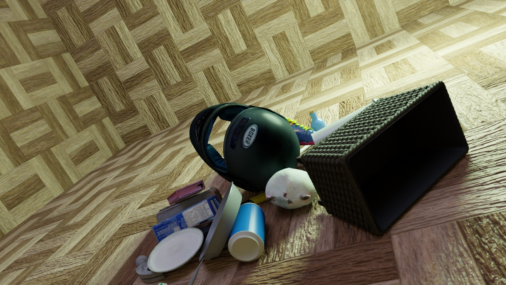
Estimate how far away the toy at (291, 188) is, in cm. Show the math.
Edges: (264, 191), (316, 191)
Actual span ≈ 13.5 cm
Apparent span = 316 - 264 = 52 px
Focal length ≈ 360 px
Distance from the camera = focal length × actual span / apparent span = 360 × 13.5 / 52 = 93.5 cm
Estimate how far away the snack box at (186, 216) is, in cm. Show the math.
Edges: (155, 235), (220, 203)
Actual span ≈ 21.0 cm
Apparent span = √((220 - 155)² + (235 - 203)²) = 72 px
Distance from the camera = focal length × actual span / apparent span = 360 × 21.0 / 72 = 105.0 cm
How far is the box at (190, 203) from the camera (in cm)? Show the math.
Edges: (156, 215), (220, 193)
Actual span ≈ 21.1 cm
Apparent span = √((220 - 156)² + (215 - 193)²) = 68 px
Distance from the camera = focal length × actual span / apparent span = 360 × 21.1 / 68 = 111.7 cm
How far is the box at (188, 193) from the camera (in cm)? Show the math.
Edges: (167, 200), (204, 184)
Actual span ≈ 12.9 cm
Apparent span = √((204 - 167)² + (200 - 184)²) = 40 px
Distance from the camera = focal length × actual span / apparent span = 360 × 12.9 / 40 = 116.1 cm
